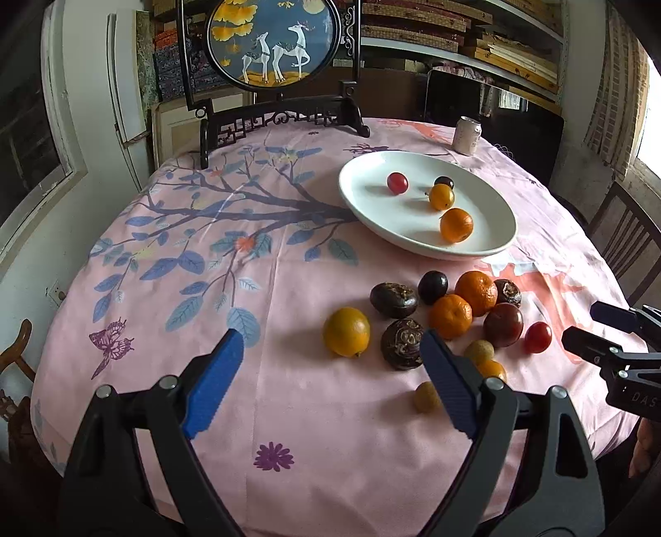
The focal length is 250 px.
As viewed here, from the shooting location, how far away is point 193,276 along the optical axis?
0.794 feet

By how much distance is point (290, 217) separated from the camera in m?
0.311

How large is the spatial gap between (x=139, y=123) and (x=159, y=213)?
124.2cm

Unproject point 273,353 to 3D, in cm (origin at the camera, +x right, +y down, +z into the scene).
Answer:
(-4.5, 7.2, 18.9)

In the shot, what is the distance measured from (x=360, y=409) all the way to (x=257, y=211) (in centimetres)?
26.4

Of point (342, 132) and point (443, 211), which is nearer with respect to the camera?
point (443, 211)

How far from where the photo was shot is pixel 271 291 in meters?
0.231

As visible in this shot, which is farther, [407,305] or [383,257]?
[383,257]

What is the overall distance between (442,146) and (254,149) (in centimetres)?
43.5

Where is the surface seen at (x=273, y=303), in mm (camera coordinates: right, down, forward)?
(-51, 37, 221)

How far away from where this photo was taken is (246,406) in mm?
156

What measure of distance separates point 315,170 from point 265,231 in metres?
0.162

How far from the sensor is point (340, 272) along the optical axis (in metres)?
0.249

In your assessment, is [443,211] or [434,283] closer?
[434,283]

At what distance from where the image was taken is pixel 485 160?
50.0 cm

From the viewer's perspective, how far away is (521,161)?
3.583 ft

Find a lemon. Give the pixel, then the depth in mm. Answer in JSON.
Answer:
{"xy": [345, 331], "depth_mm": 177}

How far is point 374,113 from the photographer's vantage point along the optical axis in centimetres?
108.2
